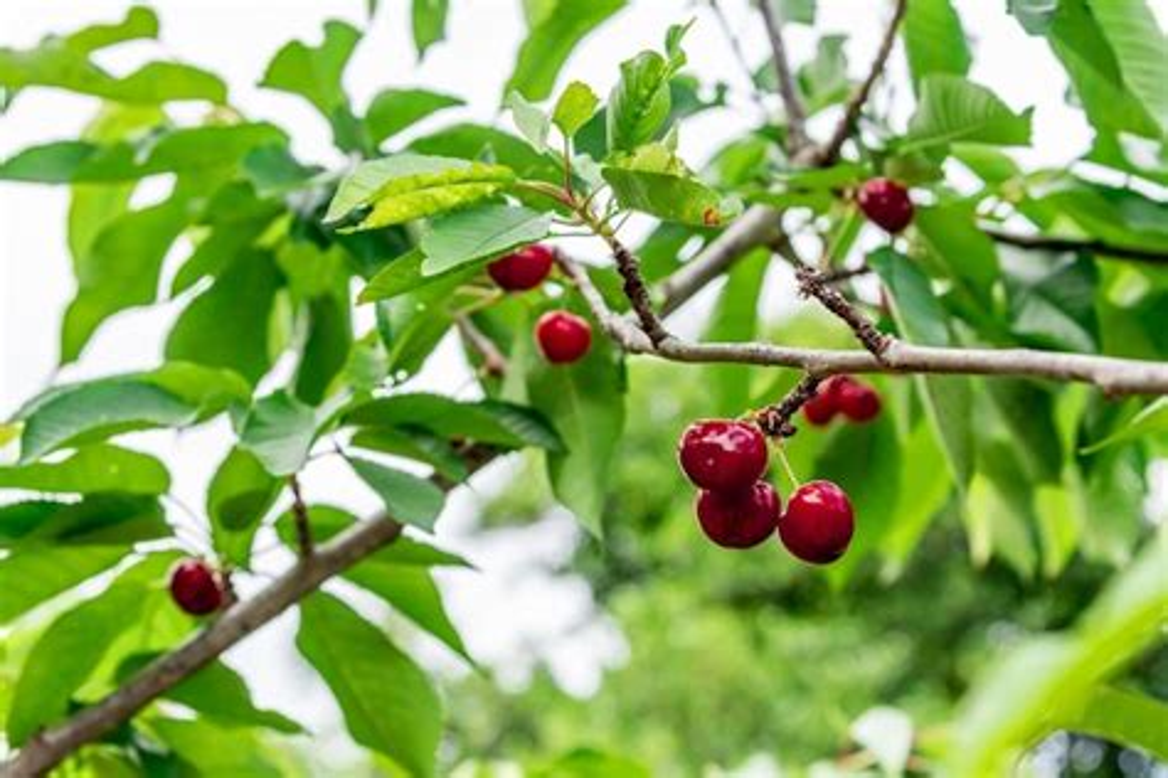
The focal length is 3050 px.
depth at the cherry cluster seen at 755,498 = 30 in
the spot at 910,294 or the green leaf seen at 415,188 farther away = the spot at 910,294
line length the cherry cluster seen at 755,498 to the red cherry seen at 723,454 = 1 in
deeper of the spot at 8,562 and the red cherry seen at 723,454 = the spot at 8,562
